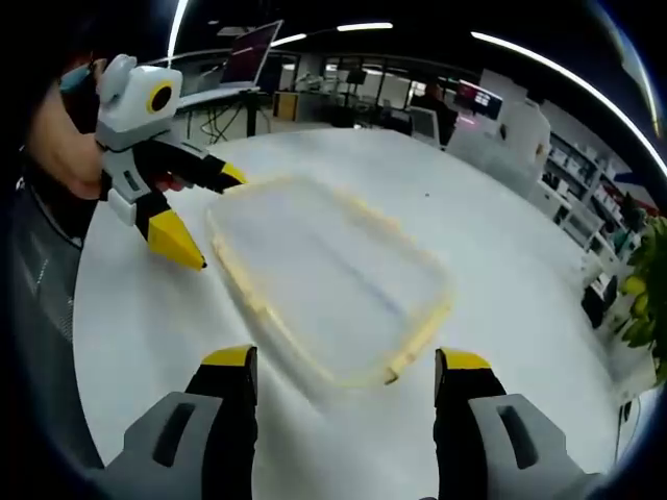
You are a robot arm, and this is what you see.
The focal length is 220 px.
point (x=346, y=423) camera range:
11 centimetres
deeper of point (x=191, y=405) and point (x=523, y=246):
Point (x=523, y=246)
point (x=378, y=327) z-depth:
18 centimetres
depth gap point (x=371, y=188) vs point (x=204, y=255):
17 centimetres
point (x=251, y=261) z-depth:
21 centimetres
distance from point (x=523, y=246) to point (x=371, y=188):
34 centimetres
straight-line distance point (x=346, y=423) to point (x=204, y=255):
20 centimetres
